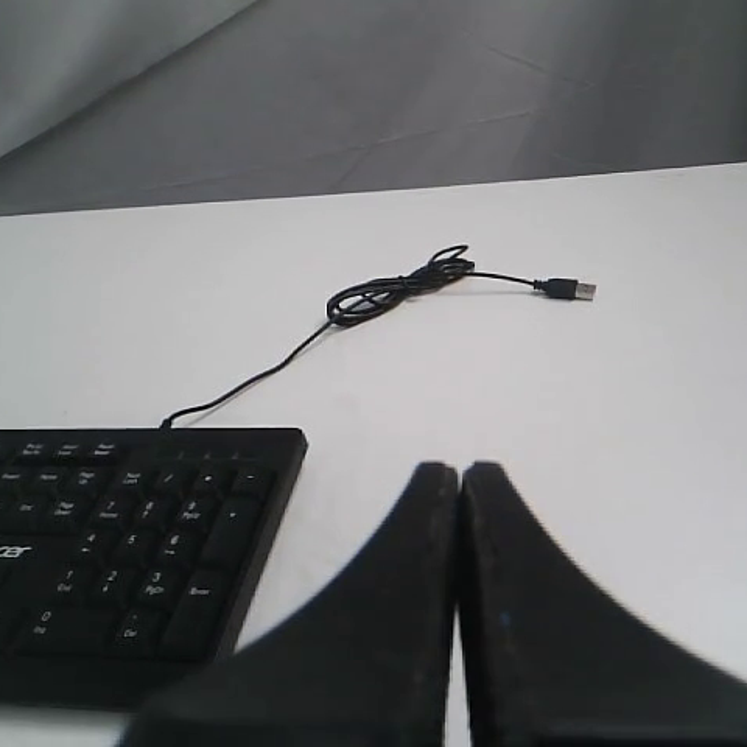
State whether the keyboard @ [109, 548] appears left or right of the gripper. Left.
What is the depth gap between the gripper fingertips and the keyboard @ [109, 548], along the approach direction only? 0.175 meters.
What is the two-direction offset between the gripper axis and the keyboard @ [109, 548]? Left by 0.142 meters and down by 0.121 meters.
